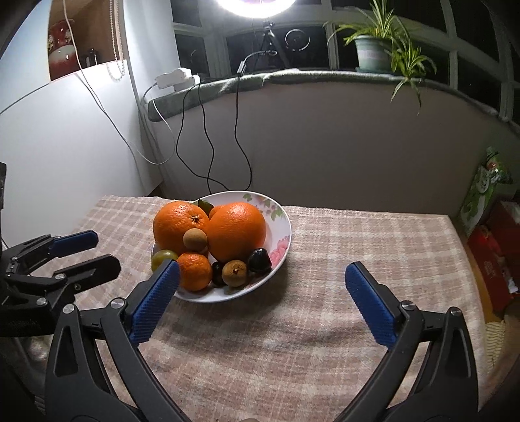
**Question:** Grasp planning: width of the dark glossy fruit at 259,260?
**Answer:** ~2cm.

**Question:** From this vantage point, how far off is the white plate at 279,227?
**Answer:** ~24cm.

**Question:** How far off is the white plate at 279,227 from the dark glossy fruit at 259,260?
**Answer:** ~6cm.

